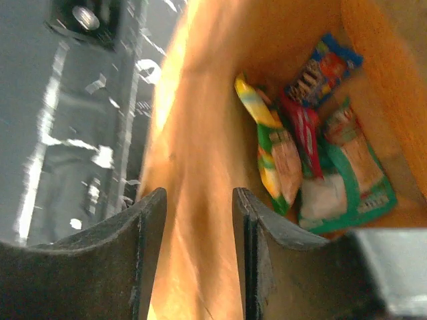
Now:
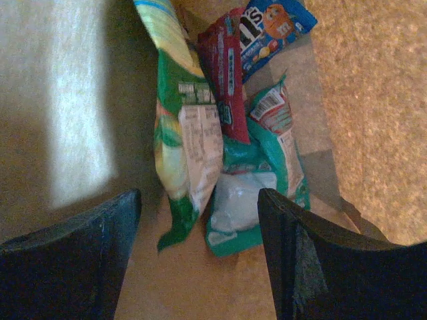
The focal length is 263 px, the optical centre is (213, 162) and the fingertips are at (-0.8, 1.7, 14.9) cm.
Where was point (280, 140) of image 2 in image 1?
[344, 150]
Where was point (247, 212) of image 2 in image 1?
[325, 205]
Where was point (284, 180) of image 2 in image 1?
[352, 180]
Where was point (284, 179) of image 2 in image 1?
[352, 179]
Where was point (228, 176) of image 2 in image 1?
[308, 181]
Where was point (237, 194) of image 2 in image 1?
[316, 193]
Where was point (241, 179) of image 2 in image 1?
[318, 182]
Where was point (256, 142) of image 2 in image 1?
[325, 155]
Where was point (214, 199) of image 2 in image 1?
[301, 197]
